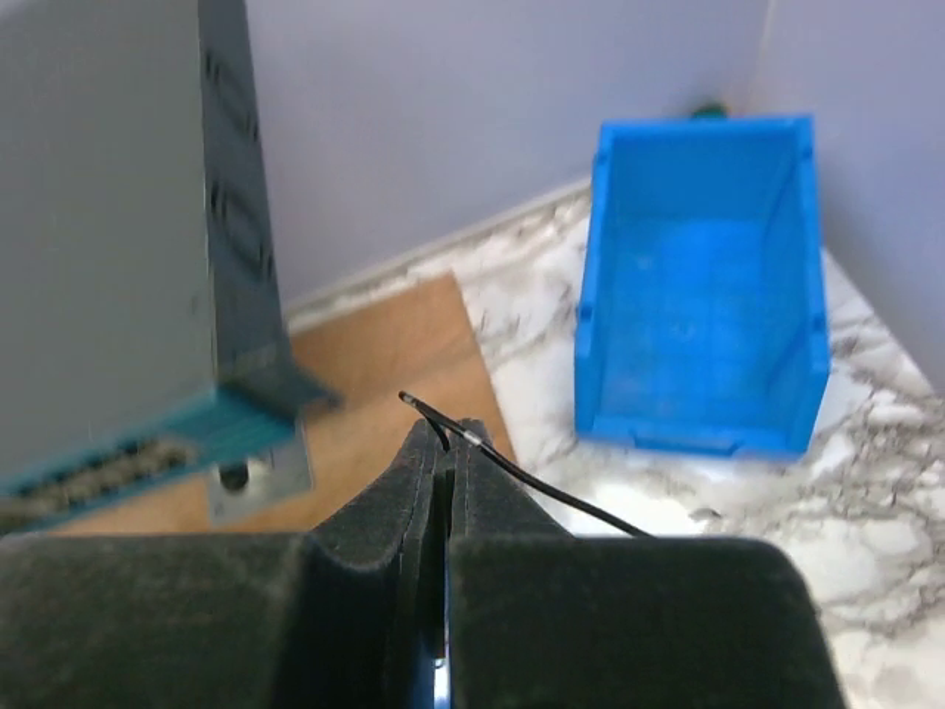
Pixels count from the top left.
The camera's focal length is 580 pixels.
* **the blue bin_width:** 149 millimetres
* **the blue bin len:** 247 millimetres
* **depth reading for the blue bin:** 473 millimetres
